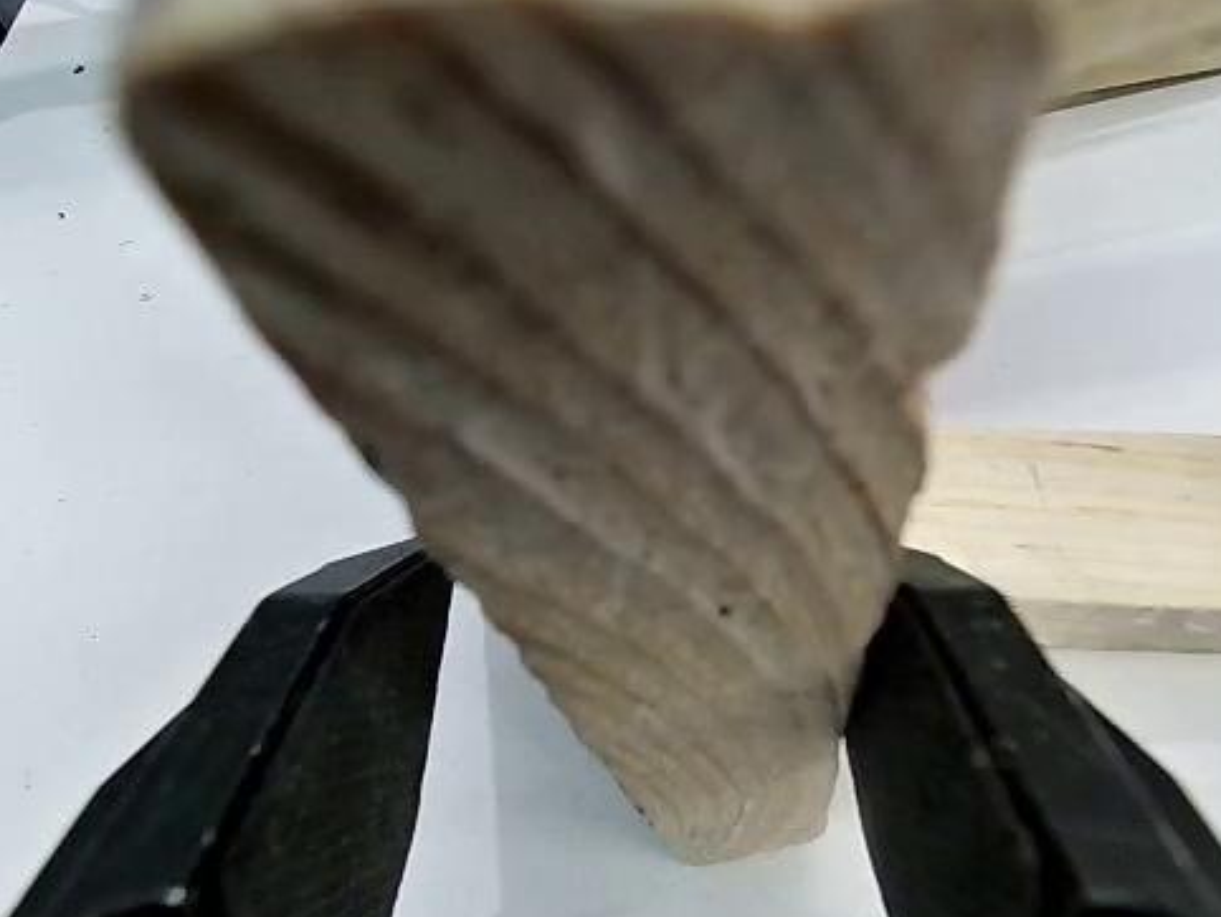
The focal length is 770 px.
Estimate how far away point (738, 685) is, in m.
0.07
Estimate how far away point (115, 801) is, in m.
0.06
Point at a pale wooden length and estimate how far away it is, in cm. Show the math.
Position in the image: (1128, 543)
Endpoints: (1178, 649), (1185, 436)
Apparent size = √((1185 - 1178)² + (649 - 436)²) = 213 px
Actual size ≈ 3.9 cm
Distance from the camera = focal length × actual size / apparent size = 770 × 3.9 / 213 = 14.1 cm
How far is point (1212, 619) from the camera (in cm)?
13.0
